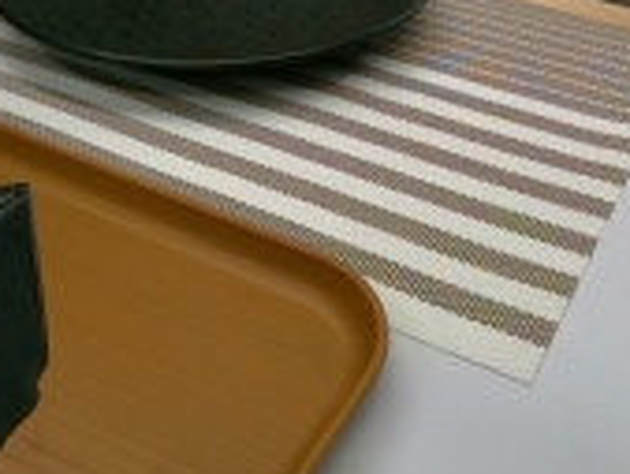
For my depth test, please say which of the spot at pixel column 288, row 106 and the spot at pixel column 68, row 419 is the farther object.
The spot at pixel column 288, row 106.
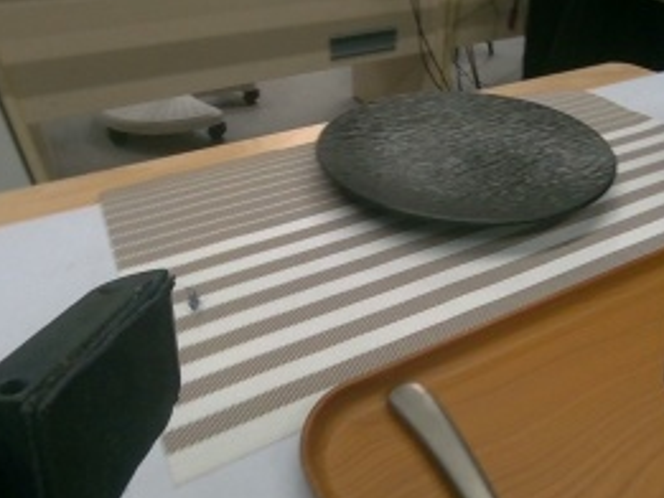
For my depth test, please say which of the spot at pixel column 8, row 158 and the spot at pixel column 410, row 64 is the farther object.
The spot at pixel column 410, row 64.
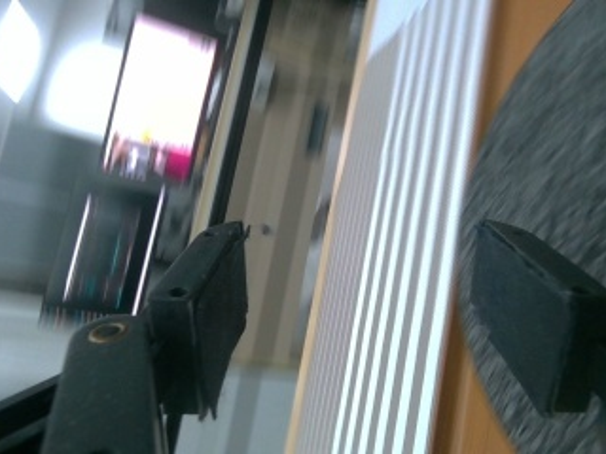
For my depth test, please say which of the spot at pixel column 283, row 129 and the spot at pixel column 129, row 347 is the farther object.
The spot at pixel column 283, row 129.
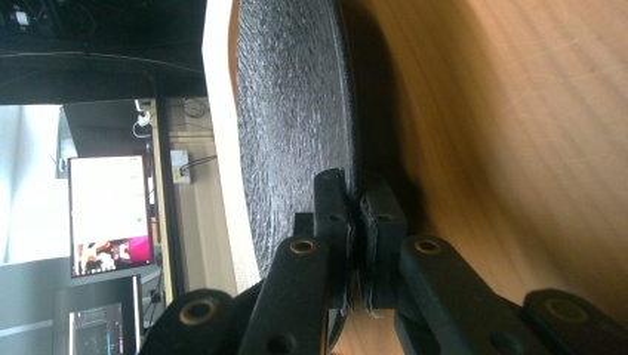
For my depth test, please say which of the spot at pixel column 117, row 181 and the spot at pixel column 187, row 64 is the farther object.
The spot at pixel column 117, row 181.
